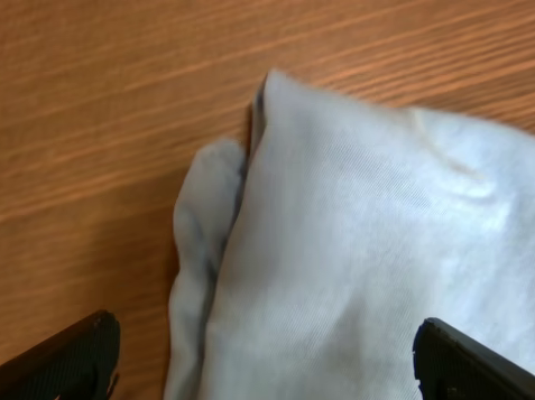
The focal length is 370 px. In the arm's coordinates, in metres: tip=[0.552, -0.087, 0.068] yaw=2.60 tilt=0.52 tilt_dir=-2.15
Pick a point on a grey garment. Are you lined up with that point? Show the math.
Grey garment: pixel (504, 239)
Where the gripper would land: (264, 295)
Error right in the image ≈ 0.103 m
Error up in the image ≈ 0.023 m
Image right, in the arm's axes = (cos(yaw), sin(yaw)) = (cos(2.60), sin(2.60)) = (-0.857, 0.516)
Image up, in the arm's axes = (-sin(yaw), cos(yaw)) = (-0.516, -0.857)
Move = error right × image right + error up × image up = 0.103 × (-0.857, 0.516) + 0.023 × (-0.516, -0.857) = (-0.100, 0.033) m
Target = tip + move = (0.552, -0.087) + (-0.100, 0.033) = (0.452, -0.054) m
Distance to move = √((-0.100)² + 0.033²) = 0.105 m
Lined up (within 0.02 m)? 0.105 ≥ 0.02, so no
